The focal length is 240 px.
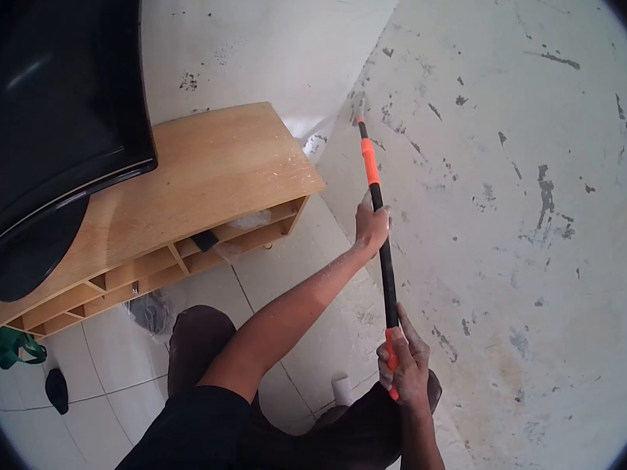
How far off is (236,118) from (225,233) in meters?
0.268

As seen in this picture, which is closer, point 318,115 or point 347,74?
point 347,74

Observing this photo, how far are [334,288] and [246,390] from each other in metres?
0.202

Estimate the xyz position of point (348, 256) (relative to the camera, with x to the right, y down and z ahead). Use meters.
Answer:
(0.057, 0.035, 0.393)

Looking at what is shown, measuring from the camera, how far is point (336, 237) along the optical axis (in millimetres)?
913

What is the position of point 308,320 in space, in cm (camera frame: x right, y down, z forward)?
(-0.8, 12.6, 34.0)

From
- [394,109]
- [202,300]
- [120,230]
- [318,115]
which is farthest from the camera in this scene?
[318,115]

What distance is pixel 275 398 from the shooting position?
0.594m

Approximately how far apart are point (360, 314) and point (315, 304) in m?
0.505

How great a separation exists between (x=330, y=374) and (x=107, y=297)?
688 millimetres

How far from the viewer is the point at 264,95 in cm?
54.6

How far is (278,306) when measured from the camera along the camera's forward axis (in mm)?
330

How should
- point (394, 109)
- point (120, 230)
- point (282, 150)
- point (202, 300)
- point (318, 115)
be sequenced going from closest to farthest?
point (120, 230)
point (282, 150)
point (394, 109)
point (202, 300)
point (318, 115)

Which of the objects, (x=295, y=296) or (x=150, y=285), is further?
(x=150, y=285)

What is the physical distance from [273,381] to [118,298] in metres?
0.496

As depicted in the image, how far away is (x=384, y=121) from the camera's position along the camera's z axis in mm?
592

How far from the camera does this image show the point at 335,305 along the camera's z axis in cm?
78.0

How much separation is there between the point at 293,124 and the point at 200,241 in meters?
0.448

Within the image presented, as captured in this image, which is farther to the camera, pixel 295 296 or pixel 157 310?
pixel 157 310

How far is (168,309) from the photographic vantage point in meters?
0.533

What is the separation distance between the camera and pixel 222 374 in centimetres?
23.7

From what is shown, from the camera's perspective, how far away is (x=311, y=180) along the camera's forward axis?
47.3 cm

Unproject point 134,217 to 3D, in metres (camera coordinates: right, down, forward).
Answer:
(-0.310, -0.031, 0.332)
